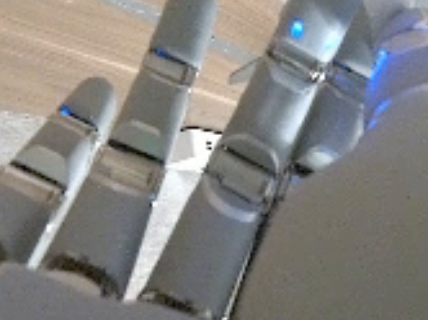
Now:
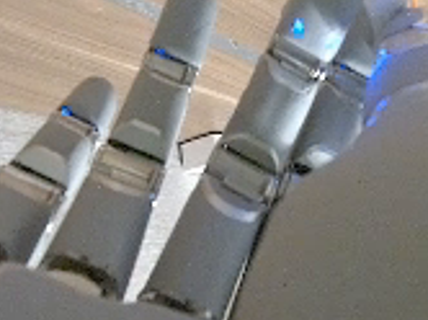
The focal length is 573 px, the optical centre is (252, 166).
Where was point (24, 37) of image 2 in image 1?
out of view
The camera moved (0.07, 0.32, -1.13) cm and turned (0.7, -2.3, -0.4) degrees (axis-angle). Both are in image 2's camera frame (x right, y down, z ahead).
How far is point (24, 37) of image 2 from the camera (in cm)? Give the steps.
Same point in image 1: out of view, so can't triangulate
Depth ≈ 50.8 cm
